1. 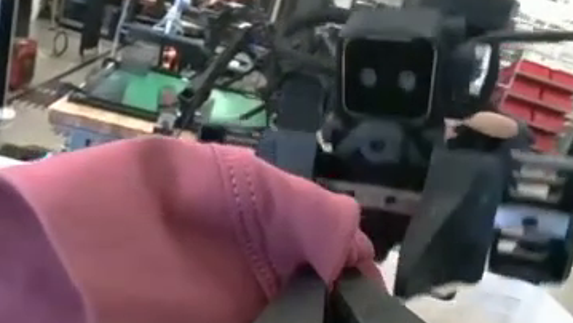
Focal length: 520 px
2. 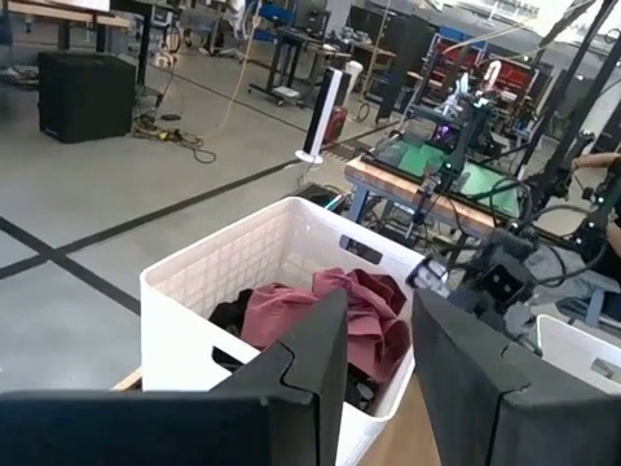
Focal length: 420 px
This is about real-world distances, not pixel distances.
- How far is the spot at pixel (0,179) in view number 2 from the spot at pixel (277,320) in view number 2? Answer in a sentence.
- The distance separating the spot at pixel (0,179) in view number 2 and the spot at pixel (277,320) in view number 2 is roughly 2.672 metres.
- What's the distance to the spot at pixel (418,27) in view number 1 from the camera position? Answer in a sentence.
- The camera is separated from the spot at pixel (418,27) in view number 1 by 0.239 metres.
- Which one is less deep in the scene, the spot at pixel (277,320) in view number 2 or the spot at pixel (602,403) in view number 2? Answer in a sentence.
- From the camera's viewpoint, the closer of the spot at pixel (277,320) in view number 2 and the spot at pixel (602,403) in view number 2 is the spot at pixel (602,403) in view number 2.
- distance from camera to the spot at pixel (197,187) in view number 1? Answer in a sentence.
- The spot at pixel (197,187) in view number 1 appears at a camera distance of 0.107 metres.
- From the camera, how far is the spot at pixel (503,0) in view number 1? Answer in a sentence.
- The image puts the spot at pixel (503,0) in view number 1 at a depth of 0.291 metres.
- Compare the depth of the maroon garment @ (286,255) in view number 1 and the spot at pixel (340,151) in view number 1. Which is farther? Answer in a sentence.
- Measured from the camera, the farther of the maroon garment @ (286,255) in view number 1 and the spot at pixel (340,151) in view number 1 is the spot at pixel (340,151) in view number 1.
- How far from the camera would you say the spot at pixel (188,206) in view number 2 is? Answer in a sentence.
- Judging by eye, the spot at pixel (188,206) in view number 2 is 2.866 metres from the camera.
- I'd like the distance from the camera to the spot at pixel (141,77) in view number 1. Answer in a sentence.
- Looking through the camera, the spot at pixel (141,77) in view number 1 is about 2.182 metres away.
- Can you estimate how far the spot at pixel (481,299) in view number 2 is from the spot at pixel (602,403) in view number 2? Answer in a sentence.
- Measured in 3D, the distance from the spot at pixel (602,403) in view number 2 to the spot at pixel (481,299) in view number 2 is 0.500 metres.
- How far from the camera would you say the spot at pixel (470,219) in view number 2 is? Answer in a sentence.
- The camera sees the spot at pixel (470,219) in view number 2 at a depth of 1.617 metres.
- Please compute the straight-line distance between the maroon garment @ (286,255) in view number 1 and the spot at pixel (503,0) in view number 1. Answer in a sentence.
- The distance of the maroon garment @ (286,255) in view number 1 from the spot at pixel (503,0) in view number 1 is about 0.246 metres.
